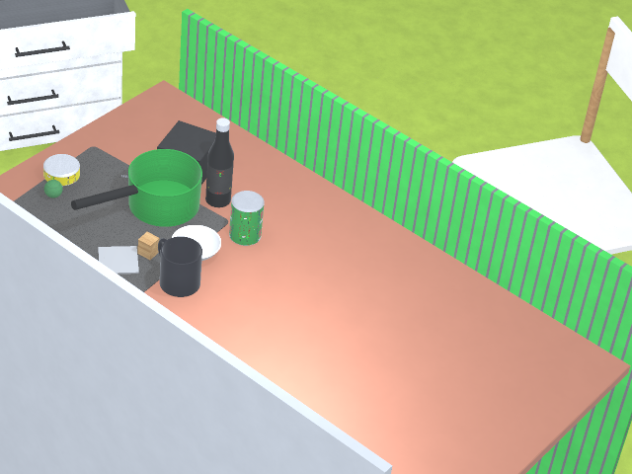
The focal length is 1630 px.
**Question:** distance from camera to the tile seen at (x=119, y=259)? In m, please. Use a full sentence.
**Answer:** Relative to the camera, the tile seen at (x=119, y=259) sits at a depth of 3.66 m.

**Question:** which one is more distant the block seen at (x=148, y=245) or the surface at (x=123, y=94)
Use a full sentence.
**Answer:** Of the block seen at (x=148, y=245) and the surface at (x=123, y=94), the camera is farther from the surface at (x=123, y=94).

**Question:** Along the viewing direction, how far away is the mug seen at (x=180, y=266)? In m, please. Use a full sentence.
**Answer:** The z-distance from the camera to the mug seen at (x=180, y=266) is 3.53 m.

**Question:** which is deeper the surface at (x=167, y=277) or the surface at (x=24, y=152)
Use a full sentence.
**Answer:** Of the surface at (x=167, y=277) and the surface at (x=24, y=152), the one sitting further away is the surface at (x=24, y=152).

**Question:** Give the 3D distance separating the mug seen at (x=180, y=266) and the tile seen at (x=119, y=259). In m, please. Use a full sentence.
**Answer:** The distance separating the mug seen at (x=180, y=266) and the tile seen at (x=119, y=259) is roughly 0.20 m.

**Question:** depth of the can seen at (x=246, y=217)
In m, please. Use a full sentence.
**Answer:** The can seen at (x=246, y=217) is at a depth of 3.67 m.

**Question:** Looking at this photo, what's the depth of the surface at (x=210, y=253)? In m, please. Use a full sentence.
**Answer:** The camera is separated from the surface at (x=210, y=253) by 3.69 m.

